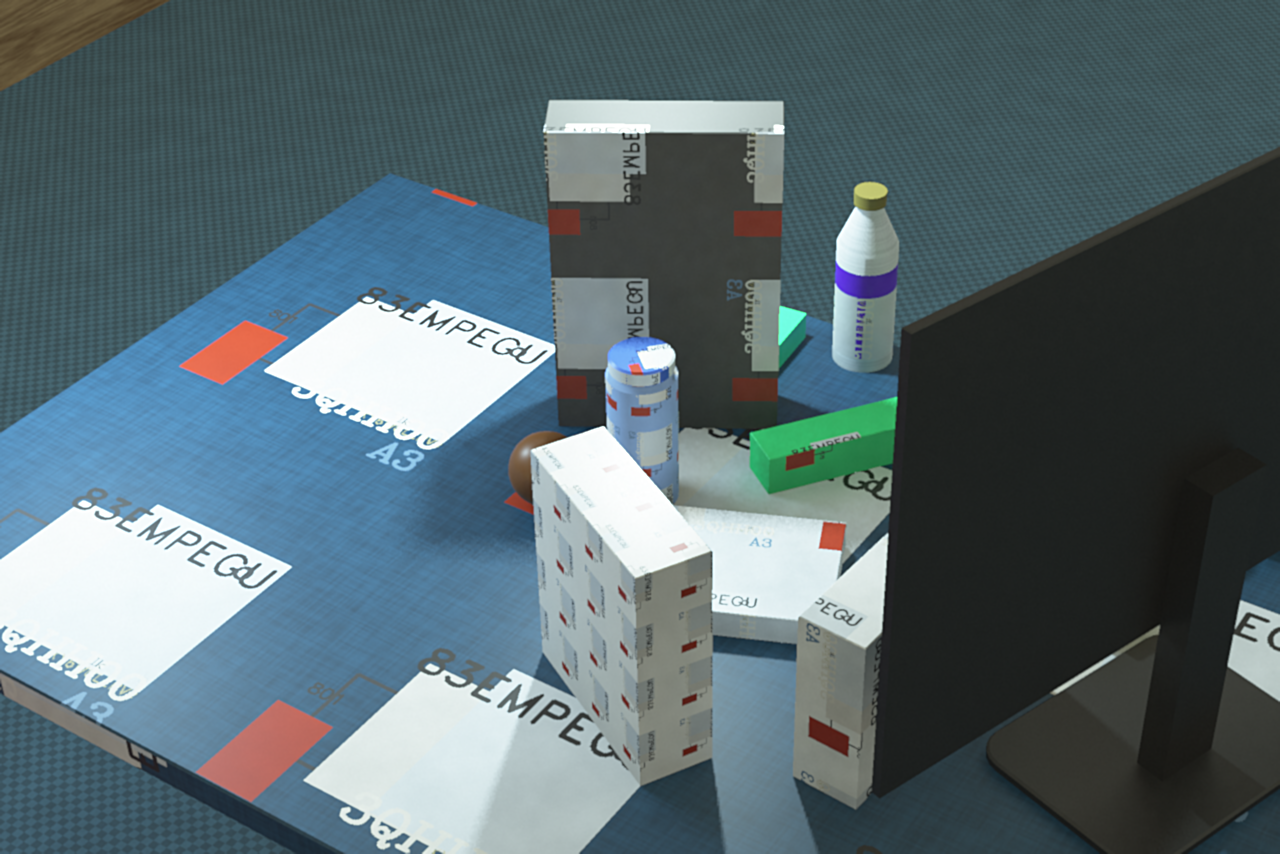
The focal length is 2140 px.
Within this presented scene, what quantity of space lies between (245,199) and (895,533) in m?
2.659

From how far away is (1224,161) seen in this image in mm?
3792

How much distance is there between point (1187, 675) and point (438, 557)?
641 millimetres

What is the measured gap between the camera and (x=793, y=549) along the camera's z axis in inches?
70.49

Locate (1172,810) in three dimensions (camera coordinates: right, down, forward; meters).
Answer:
(0.389, 0.281, 1.569)

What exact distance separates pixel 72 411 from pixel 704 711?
0.748 meters

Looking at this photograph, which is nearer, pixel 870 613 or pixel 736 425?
pixel 870 613

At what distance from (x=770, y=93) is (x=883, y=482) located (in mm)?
2230

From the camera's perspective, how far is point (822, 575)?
176.3 cm

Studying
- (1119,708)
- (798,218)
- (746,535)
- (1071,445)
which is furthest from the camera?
(798,218)

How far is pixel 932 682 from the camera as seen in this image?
1.371 metres

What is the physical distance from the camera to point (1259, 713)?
164.8cm

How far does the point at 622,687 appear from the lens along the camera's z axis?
158.1 centimetres

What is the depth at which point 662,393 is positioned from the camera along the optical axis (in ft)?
5.885

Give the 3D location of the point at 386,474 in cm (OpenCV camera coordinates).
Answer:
(-22.8, 4.3, 192.6)

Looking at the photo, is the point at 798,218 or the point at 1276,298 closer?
the point at 1276,298

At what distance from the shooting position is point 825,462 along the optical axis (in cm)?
189.4

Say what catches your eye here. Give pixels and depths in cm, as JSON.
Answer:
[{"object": "jar", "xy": [646, 408], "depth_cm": 179.7}, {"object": "bottle", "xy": [865, 284], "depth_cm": 198.2}]
